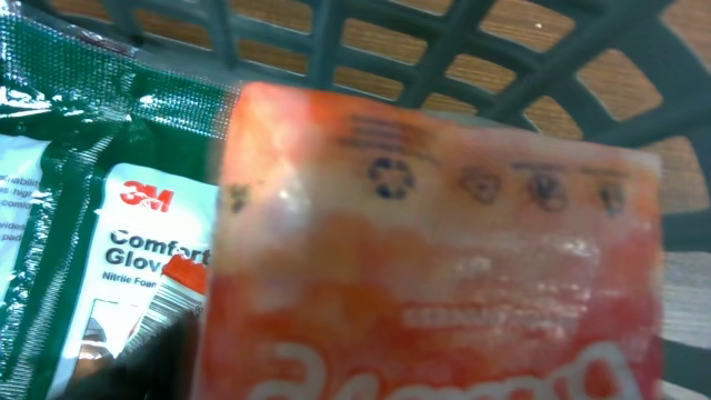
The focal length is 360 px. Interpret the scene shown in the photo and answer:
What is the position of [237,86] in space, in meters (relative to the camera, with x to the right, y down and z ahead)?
(-0.046, -0.044, 0.138)

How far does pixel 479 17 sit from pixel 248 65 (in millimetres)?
82

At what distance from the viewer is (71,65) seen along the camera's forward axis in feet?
0.395

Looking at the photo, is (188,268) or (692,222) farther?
(188,268)

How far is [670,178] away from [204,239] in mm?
261

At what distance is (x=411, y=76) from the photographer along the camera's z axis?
121 millimetres

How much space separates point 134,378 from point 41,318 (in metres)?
0.081

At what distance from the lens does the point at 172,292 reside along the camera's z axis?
0.124 m

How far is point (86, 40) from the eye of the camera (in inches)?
4.77

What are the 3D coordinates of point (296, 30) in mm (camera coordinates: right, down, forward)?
(-19, -53, 111)

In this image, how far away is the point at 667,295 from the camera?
20.2 cm

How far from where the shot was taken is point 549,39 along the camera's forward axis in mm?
220

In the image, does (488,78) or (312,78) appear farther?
(312,78)

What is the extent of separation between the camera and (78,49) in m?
0.120

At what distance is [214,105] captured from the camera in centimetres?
13.6

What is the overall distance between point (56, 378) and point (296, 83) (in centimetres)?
12.9

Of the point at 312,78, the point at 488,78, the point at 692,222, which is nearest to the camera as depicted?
the point at 692,222

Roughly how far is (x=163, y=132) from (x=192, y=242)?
41 millimetres

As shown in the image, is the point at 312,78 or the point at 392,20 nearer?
the point at 392,20

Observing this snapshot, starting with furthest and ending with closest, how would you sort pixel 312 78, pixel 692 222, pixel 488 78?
pixel 312 78, pixel 488 78, pixel 692 222

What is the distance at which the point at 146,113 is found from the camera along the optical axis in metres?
0.129

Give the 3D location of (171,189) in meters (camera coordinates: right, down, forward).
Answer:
(-0.065, -0.004, 0.127)

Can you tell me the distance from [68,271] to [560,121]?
166 mm
